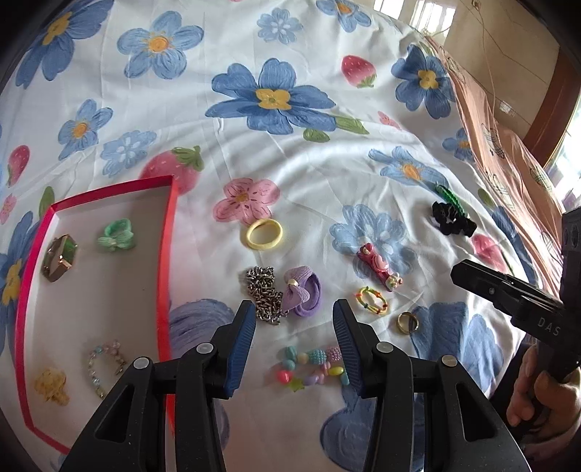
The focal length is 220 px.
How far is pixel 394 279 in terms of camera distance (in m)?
0.227

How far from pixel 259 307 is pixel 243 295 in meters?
0.018

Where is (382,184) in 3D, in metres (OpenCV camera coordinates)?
(0.135, -0.096, 0.318)

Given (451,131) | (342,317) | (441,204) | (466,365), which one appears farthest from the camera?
(451,131)

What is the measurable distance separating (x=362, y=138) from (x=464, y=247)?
28.3cm

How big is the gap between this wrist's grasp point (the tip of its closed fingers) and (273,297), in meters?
0.072

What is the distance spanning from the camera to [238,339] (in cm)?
8.4

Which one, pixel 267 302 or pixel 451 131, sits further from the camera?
pixel 451 131

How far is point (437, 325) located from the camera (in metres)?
0.194

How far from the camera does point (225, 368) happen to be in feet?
0.222

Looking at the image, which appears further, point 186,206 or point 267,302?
point 186,206

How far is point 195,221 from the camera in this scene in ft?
0.790

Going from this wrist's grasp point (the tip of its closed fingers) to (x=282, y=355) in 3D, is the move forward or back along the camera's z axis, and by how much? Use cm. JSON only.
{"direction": "forward", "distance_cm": 4.1}

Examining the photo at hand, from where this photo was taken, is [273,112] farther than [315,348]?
Yes

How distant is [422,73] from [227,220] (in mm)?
766

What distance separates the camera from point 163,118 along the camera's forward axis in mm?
340

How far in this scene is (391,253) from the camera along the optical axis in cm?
25.0

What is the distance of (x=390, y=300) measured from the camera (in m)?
0.214

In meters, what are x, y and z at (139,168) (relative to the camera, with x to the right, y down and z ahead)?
(-0.241, -0.124, 0.279)

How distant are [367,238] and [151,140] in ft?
1.268

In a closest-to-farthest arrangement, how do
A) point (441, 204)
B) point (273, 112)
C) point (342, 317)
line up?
point (342, 317)
point (441, 204)
point (273, 112)

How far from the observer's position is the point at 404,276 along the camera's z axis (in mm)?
234

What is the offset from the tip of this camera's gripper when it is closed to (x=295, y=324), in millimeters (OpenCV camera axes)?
(2, 31, 57)

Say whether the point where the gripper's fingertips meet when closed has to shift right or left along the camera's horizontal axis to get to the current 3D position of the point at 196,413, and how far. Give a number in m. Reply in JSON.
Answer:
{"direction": "left", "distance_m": 0.026}

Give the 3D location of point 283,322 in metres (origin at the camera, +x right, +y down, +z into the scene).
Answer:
(-0.009, 0.064, 0.187)

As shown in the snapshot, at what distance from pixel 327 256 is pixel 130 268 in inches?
7.95

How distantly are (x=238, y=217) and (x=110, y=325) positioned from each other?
18.1 cm
